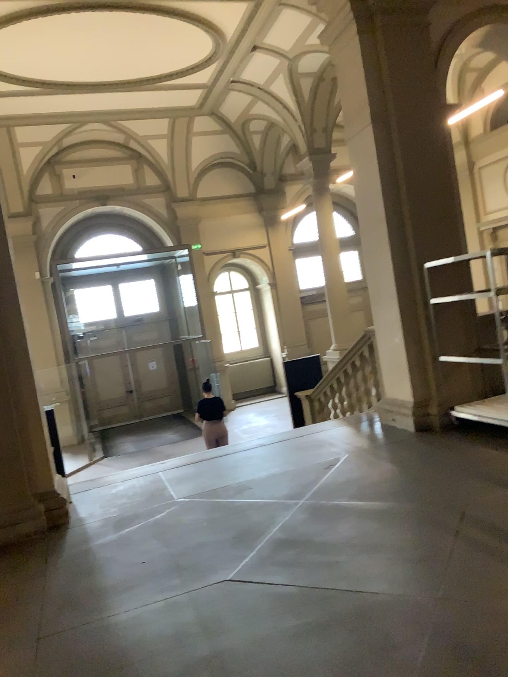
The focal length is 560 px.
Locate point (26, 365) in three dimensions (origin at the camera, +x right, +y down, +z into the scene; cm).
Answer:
(-188, 23, 464)

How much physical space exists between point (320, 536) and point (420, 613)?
103 centimetres

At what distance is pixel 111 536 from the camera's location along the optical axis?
408 centimetres

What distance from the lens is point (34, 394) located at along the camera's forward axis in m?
4.72

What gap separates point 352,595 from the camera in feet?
9.14

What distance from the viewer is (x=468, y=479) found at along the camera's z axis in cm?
406

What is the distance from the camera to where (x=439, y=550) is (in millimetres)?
3100

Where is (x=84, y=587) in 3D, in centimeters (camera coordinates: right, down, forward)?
(-101, 149, 335)

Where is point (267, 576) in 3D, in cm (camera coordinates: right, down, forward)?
(7, 133, 311)

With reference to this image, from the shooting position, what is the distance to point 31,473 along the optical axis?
4.51 meters

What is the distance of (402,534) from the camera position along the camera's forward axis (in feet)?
11.0

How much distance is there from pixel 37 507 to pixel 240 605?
7.47ft

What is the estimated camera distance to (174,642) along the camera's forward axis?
104 inches

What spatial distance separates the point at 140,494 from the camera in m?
4.97
